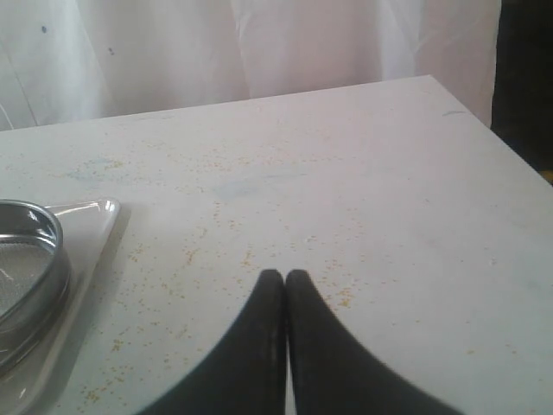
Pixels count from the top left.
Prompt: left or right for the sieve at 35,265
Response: left

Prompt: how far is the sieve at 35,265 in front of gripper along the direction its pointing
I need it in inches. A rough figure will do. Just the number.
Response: 10

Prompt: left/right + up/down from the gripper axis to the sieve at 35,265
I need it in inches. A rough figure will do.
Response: 9 left and 5 down

